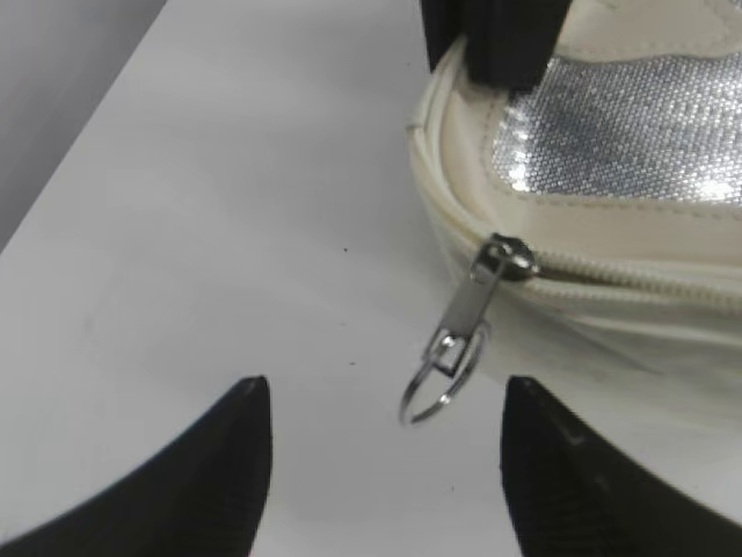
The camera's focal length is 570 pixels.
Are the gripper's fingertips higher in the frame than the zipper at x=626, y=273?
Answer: no
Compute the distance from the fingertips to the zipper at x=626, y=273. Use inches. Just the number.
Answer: 2.2
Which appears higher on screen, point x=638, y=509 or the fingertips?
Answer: the fingertips
